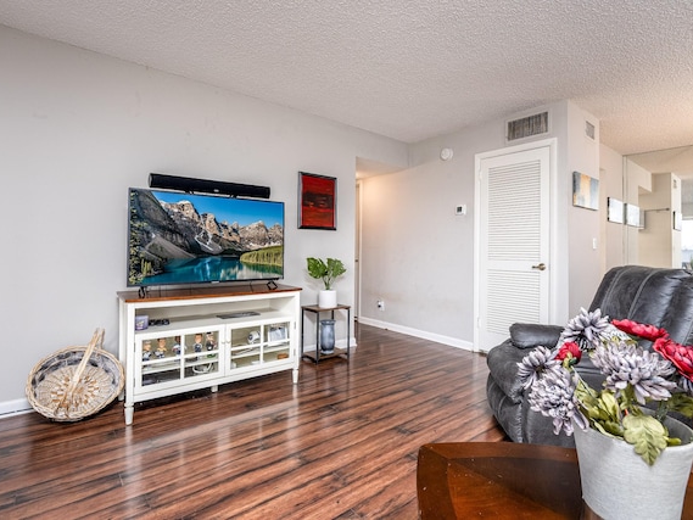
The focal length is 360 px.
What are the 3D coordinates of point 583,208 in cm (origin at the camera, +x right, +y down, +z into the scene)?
(233, -50, 346)

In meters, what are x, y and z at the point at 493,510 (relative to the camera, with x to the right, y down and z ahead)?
(0.33, 0.56, 0.80)

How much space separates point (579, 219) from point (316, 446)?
3118mm

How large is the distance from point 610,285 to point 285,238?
2704mm

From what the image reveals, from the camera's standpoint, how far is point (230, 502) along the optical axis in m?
1.56

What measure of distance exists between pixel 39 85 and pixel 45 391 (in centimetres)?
201

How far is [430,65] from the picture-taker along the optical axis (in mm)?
2718

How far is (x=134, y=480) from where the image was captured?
172 centimetres

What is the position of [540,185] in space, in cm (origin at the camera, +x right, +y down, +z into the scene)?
(187, -72, 342)

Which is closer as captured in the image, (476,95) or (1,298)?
(1,298)

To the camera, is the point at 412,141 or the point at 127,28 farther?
the point at 412,141

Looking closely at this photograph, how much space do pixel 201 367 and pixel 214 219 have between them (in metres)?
1.12

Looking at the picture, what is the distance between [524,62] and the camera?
2.65 m

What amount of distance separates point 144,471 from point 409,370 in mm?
2197

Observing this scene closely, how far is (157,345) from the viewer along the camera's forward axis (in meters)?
2.48

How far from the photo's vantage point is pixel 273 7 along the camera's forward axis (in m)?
2.14

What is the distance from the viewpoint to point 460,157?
13.6 feet

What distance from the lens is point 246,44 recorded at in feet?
8.30

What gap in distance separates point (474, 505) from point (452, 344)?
11.7 feet

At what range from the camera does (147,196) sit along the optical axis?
8.54 feet

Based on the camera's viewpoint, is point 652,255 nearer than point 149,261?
No

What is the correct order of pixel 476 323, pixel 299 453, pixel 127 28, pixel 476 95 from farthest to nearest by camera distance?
pixel 476 323 > pixel 476 95 > pixel 127 28 > pixel 299 453

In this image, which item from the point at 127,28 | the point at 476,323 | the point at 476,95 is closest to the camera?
the point at 127,28
